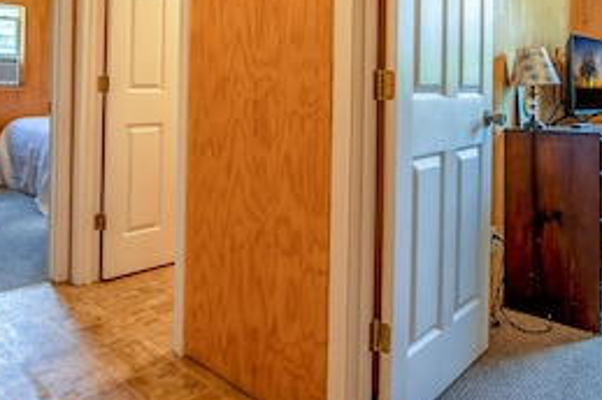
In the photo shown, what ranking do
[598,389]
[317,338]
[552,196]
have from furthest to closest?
[552,196]
[598,389]
[317,338]

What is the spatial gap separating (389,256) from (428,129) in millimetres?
422

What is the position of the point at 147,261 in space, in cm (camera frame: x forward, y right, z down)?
(293, -87, 32)

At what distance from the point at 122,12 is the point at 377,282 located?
1.82m

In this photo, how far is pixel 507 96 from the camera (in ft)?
9.46

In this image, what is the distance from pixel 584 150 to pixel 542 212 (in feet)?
1.12

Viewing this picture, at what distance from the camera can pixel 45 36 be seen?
5487 mm

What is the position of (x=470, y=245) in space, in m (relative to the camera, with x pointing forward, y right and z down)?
(2.16, 0.57, 0.13)

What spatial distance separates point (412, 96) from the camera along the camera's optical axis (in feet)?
5.33

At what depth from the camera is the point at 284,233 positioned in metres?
1.69

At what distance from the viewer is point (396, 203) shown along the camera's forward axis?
1.60 meters

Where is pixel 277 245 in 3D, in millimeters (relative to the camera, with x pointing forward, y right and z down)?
(1710, -96, 122)

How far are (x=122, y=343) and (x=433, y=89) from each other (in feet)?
4.90

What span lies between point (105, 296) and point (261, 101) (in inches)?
56.9

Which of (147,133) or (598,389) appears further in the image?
(147,133)

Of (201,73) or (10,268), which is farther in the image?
(10,268)

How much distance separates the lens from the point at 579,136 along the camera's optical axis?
102 inches

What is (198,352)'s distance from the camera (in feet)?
6.69

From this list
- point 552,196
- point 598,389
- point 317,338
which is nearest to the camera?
point 317,338

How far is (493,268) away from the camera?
9.31ft

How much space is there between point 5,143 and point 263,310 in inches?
166

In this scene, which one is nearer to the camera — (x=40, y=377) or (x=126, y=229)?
(x=40, y=377)

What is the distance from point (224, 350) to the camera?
194 centimetres
